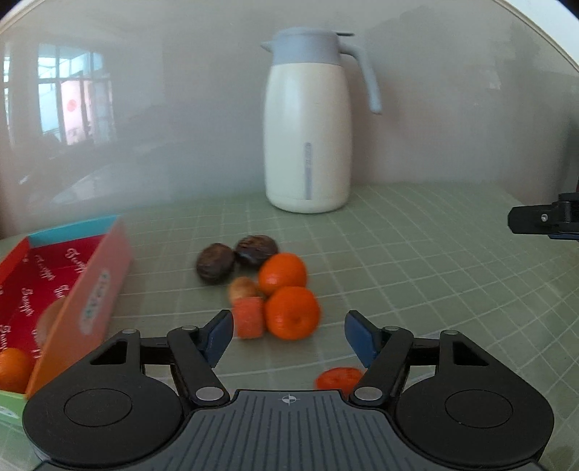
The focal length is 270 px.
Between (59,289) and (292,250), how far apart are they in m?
0.288

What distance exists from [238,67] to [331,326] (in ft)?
1.363

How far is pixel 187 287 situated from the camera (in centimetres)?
24.9

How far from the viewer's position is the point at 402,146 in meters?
0.480

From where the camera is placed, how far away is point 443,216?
371 mm

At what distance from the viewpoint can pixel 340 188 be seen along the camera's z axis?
37.5cm

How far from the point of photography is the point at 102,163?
0.403 metres

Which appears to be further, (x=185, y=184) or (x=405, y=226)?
(x=185, y=184)

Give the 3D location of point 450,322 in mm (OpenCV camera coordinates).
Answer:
(138, 62, 197)

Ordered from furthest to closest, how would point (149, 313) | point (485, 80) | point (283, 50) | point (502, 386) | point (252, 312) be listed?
point (485, 80), point (283, 50), point (149, 313), point (252, 312), point (502, 386)

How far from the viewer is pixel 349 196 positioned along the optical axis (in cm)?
43.7

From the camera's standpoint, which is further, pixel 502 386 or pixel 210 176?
pixel 210 176

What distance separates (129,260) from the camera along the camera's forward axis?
0.281 m

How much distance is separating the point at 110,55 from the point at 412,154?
2.027 ft

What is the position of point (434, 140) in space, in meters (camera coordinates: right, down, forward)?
(0.306, -0.232, 0.480)

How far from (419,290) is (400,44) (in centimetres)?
45.9

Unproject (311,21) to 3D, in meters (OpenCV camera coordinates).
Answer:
(0.037, -0.392, 0.340)

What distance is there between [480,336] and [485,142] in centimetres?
55.8

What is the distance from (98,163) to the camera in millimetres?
401

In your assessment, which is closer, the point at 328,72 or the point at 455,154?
the point at 328,72

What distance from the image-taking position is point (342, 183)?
375 millimetres

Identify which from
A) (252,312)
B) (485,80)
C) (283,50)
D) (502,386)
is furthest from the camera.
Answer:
(485,80)

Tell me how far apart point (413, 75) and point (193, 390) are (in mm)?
577
